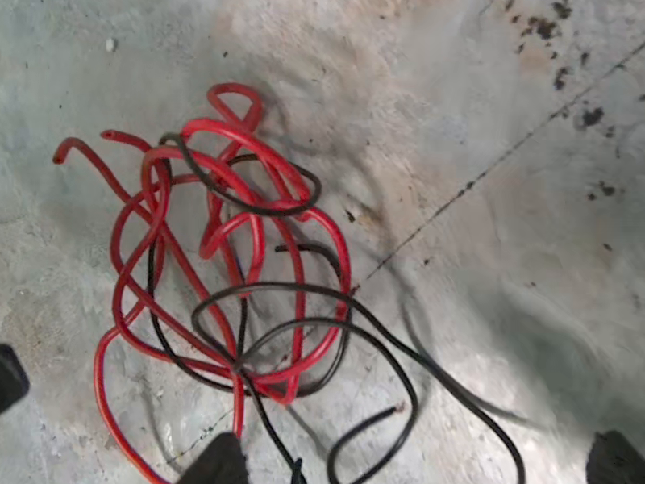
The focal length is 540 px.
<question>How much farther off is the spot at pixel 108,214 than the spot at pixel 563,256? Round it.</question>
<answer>Roughly 11 cm farther from the camera.</answer>
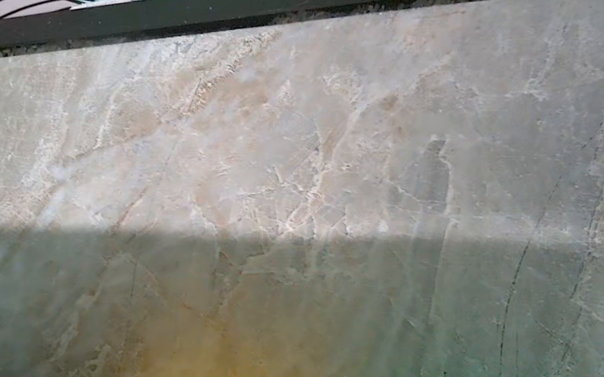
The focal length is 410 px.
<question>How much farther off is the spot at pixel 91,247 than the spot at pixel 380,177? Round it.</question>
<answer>Roughly 3 cm farther from the camera.</answer>
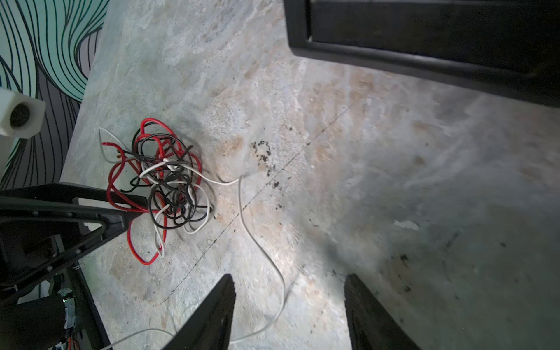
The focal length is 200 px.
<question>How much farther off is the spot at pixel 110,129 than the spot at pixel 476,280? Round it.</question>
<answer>Roughly 22 cm farther from the camera.</answer>
